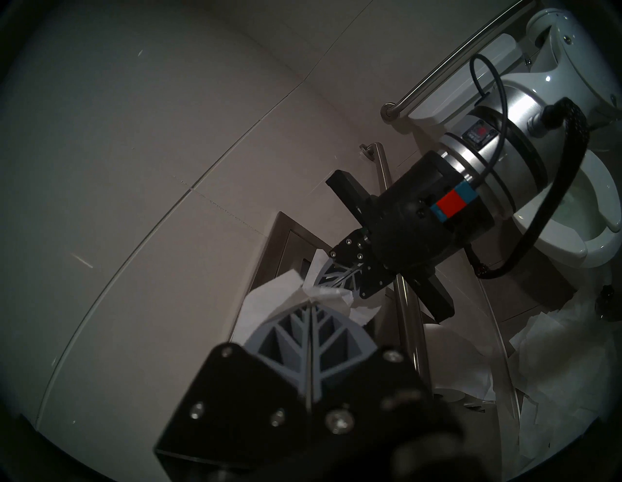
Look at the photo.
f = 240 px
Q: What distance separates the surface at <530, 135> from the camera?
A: 0.109 meters.
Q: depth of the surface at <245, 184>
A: 0.367 meters.
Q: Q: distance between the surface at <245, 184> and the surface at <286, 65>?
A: 0.843 meters.
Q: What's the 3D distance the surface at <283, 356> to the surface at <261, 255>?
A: 0.226 meters.
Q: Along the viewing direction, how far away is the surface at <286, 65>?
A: 0.905 meters.
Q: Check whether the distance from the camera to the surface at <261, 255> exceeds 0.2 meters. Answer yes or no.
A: Yes.
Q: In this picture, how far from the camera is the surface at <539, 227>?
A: 0.109 meters.
